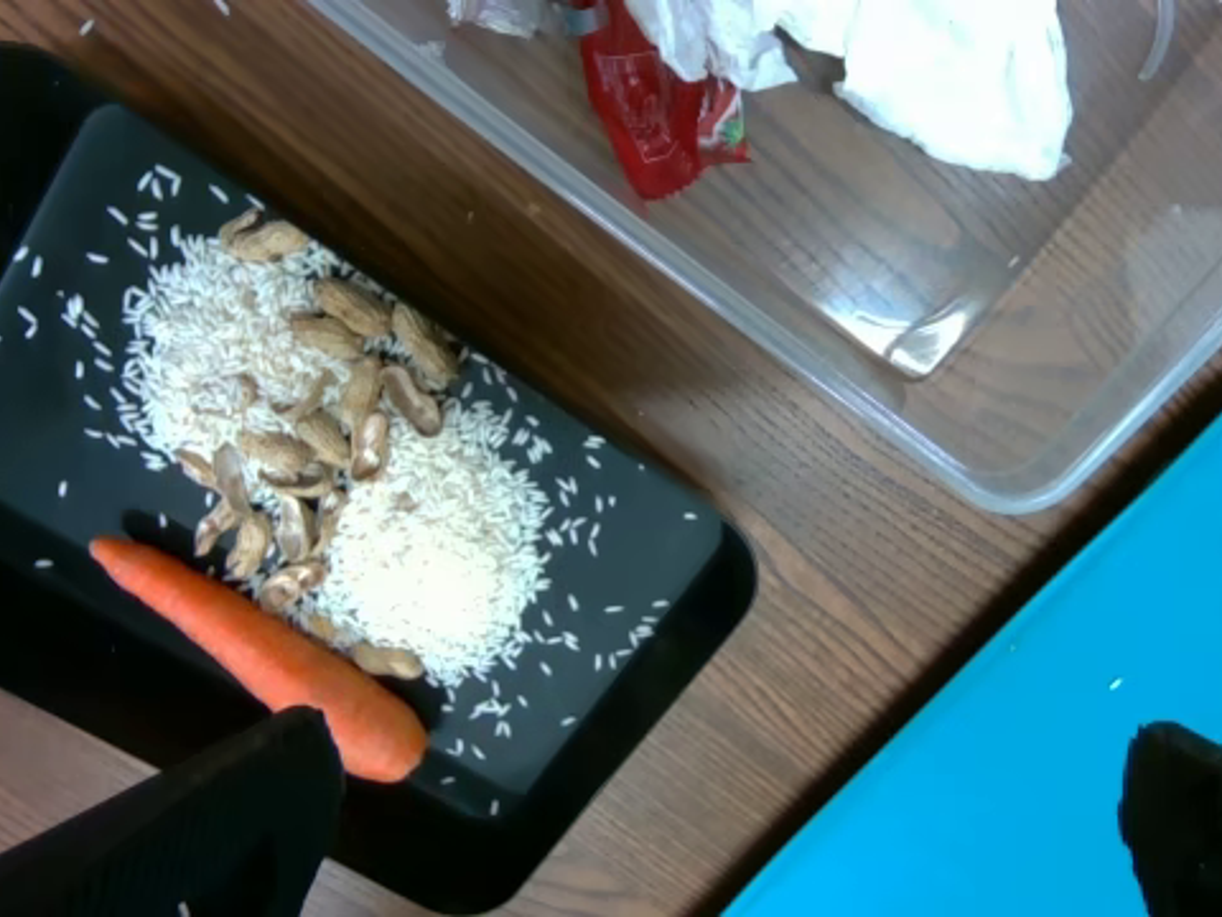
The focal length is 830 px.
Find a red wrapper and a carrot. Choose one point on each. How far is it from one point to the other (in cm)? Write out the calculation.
Red wrapper: at (642, 103), depth ≈ 23.3 cm
Carrot: at (250, 655), depth ≈ 29.1 cm
Gap across the image ≈ 22.4 cm
Depth gap = 29.1 − 23.3 = 5.8 cm
Total distance = √(gap across the image² + depth gap²) = √(22.4² + 5.8²) = 23.1 cm
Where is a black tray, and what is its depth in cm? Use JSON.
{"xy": [655, 599], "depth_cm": 31.1}
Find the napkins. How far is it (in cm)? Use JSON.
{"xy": [961, 75], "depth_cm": 25.2}
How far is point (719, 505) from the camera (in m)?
0.305
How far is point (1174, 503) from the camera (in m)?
0.309
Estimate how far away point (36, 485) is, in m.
0.287
